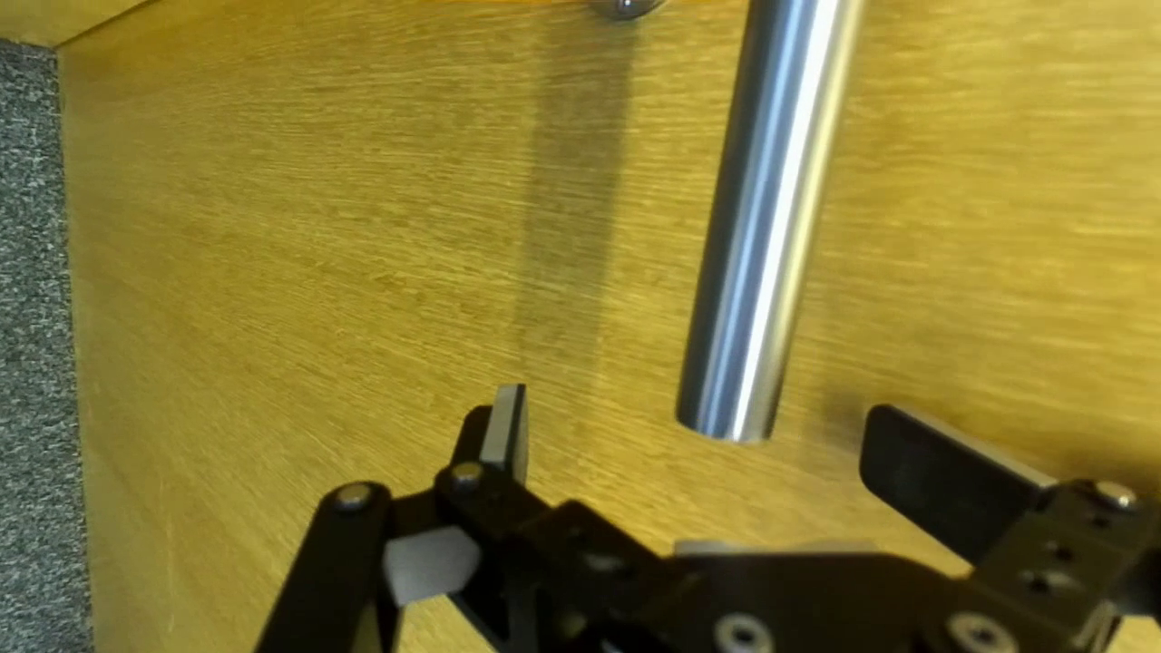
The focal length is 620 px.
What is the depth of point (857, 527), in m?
0.154
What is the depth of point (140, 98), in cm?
54.4
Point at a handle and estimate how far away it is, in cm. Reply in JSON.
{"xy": [772, 217], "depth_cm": 10.3}
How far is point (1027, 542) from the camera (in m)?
0.087
